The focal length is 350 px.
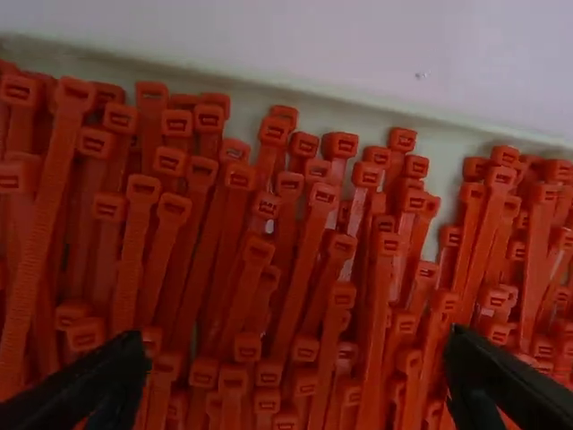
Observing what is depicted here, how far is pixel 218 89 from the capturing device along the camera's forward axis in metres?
0.115

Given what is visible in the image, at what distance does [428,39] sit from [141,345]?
146 mm

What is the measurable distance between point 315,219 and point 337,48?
64mm

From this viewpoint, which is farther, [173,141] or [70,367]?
[173,141]

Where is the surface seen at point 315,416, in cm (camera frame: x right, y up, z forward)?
(0.8, -7.2, 12.7)

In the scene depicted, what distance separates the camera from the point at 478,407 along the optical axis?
0.081 metres

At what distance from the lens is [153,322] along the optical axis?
11.3cm

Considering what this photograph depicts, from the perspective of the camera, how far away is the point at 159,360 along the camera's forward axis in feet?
0.365

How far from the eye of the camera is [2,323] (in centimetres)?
10.2

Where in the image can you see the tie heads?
(260, 248)

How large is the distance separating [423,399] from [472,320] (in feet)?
0.121

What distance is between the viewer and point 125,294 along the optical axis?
10.7cm

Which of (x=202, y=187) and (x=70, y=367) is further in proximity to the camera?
(x=202, y=187)

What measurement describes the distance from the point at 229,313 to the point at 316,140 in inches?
2.60

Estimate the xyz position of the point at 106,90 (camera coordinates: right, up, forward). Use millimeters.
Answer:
(-57, 39, 106)

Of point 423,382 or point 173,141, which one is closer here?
point 173,141

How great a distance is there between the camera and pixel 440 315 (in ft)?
0.441

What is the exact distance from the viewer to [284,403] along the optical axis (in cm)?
12.5
